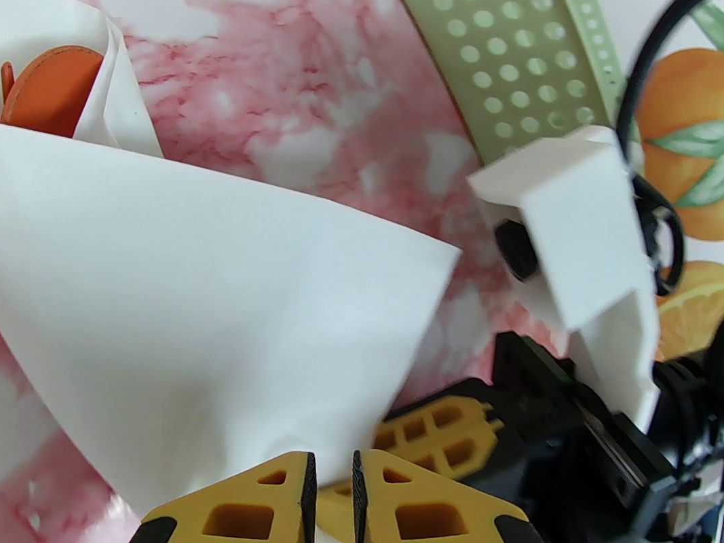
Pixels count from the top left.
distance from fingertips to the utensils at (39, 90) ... 9.9 cm
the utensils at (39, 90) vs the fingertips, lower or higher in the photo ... higher
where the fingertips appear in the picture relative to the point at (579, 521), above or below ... above
